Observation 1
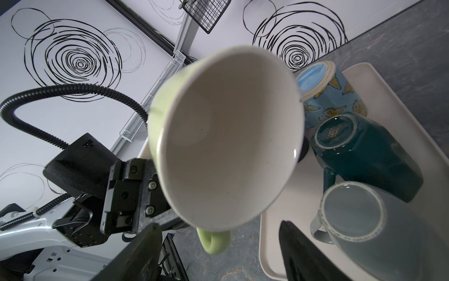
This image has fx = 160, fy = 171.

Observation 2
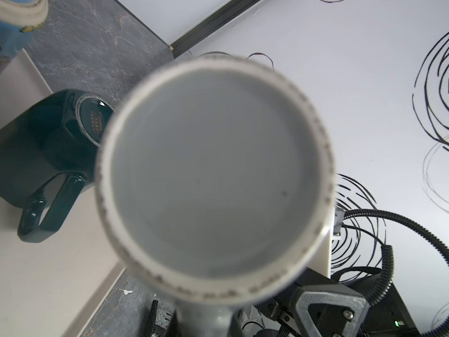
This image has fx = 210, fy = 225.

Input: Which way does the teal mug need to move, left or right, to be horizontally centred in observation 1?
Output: Left.
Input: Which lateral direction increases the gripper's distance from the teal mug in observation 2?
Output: Right.
